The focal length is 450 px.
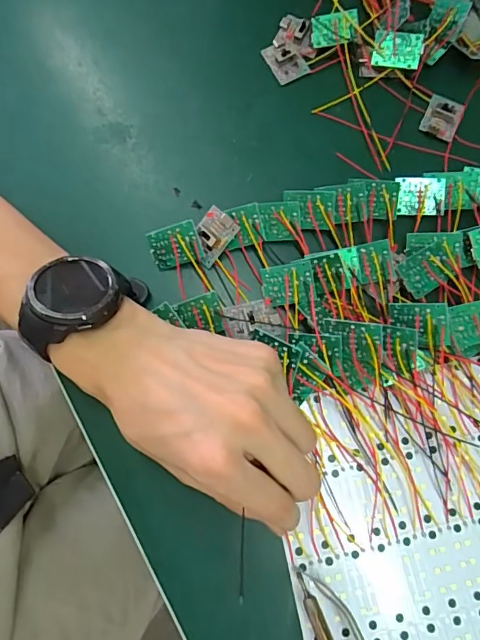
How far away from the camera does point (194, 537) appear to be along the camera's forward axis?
10.59 inches

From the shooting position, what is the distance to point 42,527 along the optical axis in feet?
1.325

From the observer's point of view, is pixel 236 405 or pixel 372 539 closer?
pixel 236 405

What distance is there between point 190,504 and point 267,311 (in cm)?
12.9

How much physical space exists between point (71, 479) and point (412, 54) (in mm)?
482

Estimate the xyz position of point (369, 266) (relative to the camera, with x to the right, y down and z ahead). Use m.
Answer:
(0.087, -0.035, 0.292)

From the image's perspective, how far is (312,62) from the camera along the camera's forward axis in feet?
1.134

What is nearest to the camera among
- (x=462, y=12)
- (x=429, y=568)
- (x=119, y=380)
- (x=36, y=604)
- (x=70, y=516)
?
(x=119, y=380)

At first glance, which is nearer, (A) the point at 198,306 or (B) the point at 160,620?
(A) the point at 198,306

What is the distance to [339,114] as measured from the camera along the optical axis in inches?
13.28

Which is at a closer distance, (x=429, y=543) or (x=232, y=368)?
(x=232, y=368)

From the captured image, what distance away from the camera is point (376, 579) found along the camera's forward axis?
0.865ft

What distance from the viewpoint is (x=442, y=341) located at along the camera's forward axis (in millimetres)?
263

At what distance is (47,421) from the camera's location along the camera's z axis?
42.6 cm

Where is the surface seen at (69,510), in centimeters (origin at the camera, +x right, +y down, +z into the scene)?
(-15.2, 17.0, 41.7)

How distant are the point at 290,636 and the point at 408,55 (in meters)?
0.399

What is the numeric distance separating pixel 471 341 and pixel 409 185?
4.56 inches

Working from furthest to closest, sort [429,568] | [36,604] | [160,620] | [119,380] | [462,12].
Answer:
[160,620], [36,604], [462,12], [429,568], [119,380]

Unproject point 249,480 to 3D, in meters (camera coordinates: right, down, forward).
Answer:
(0.005, 0.075, 0.215)

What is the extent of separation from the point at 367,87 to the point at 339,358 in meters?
0.218

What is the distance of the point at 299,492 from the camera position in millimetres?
229

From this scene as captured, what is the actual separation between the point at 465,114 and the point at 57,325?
13.02 inches

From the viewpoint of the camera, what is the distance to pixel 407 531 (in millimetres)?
269
